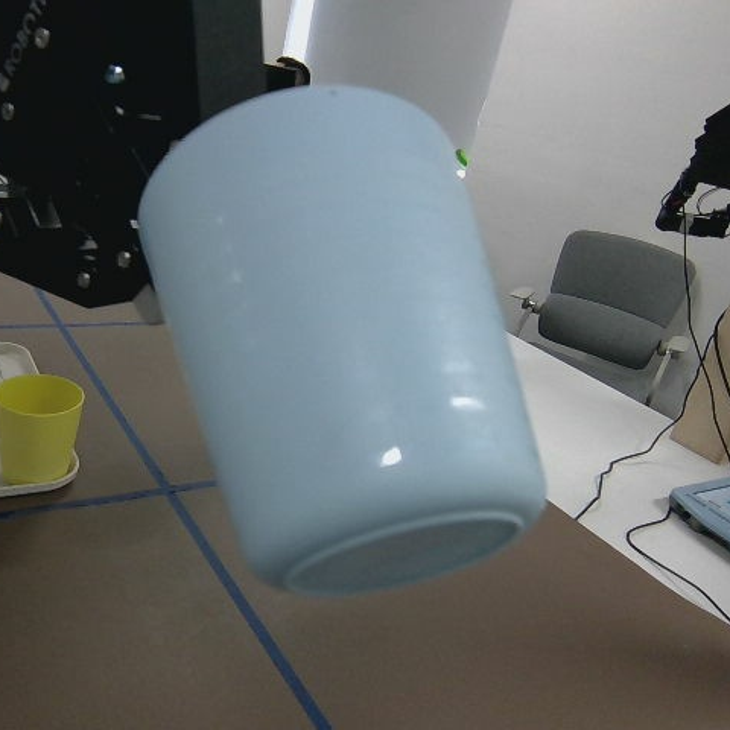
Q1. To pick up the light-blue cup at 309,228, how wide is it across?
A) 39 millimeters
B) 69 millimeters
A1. B

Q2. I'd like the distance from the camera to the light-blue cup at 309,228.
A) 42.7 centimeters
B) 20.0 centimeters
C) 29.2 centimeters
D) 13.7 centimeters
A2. D

